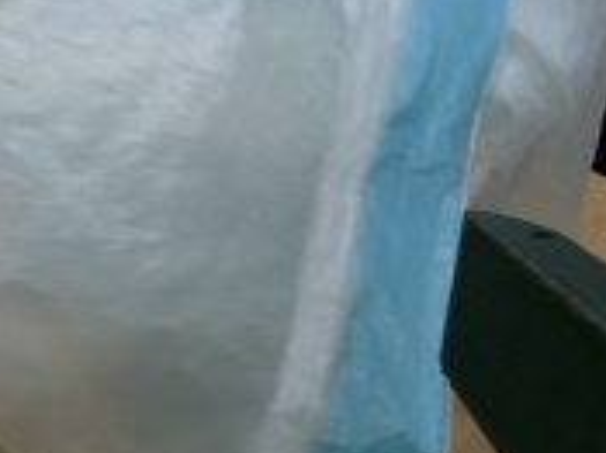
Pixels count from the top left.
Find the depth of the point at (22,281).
The camera is 149 millimeters from the point at (22,281).
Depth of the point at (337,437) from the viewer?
It's roughly 150 millimeters from the lens.
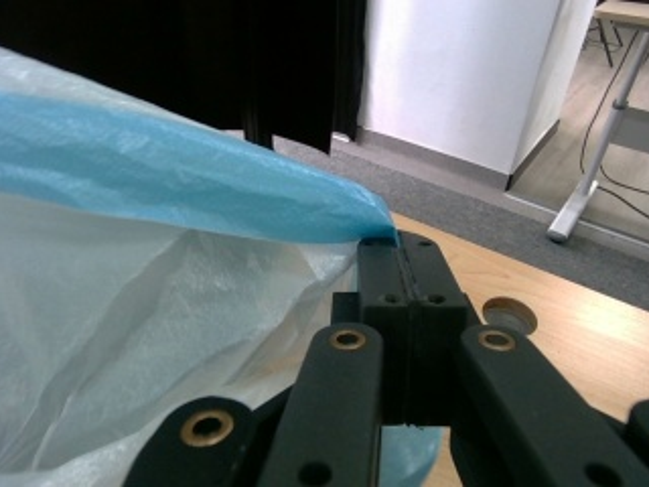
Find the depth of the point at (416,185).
The camera is 1832 millimeters from the point at (416,185).
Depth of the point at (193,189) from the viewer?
It's roughly 121 millimeters from the lens.
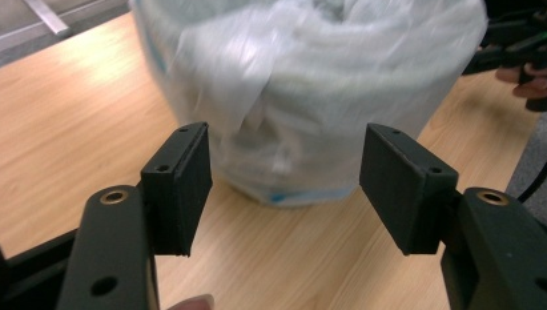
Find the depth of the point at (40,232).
The camera is 278 millimeters from the point at (40,232).
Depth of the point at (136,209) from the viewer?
It's roughly 68 millimeters from the lens.
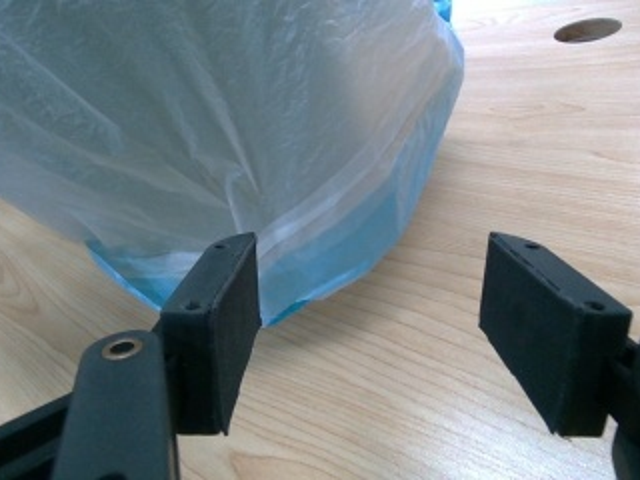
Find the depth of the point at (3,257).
The camera is 396 millimeters from the point at (3,257).
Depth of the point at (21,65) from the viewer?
It's roughly 140 millimeters from the lens.
